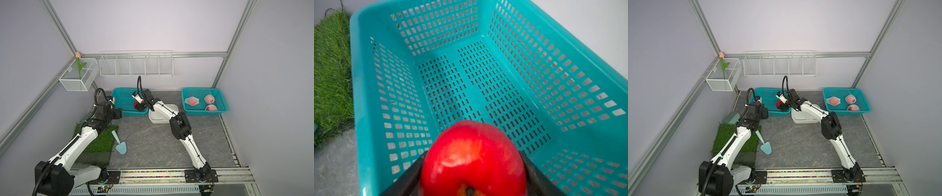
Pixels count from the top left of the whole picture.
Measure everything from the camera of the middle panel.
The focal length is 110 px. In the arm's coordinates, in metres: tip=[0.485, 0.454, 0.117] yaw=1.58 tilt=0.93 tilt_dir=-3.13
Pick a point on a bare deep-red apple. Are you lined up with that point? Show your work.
Bare deep-red apple: at (474, 159)
Where the gripper would land if it went straight down: (472, 157)
Error right in the picture ~ 0.001 m
Error up in the picture ~ 0.000 m
Picture right, in the arm's axes = (cos(yaw), sin(yaw)) = (cos(1.58), sin(1.58)) = (-0.009, 1.000)
Picture up, in the arm's axes = (-sin(yaw), cos(yaw)) = (-1.000, -0.009)
Move = error right * picture right + error up * picture up = 0.001 * (-0.009, 1.000) + 0.000 * (-1.000, -0.009) = (0.000, 0.001) m
Goal = tip + move = (0.485, 0.454) + (0.000, 0.001) = (0.485, 0.455) m
Length of the move = sqrt(0.000**2 + 0.001**2) = 0.001 m
Lined up (within 0.02 m)? 0.001 < 0.02, so yes
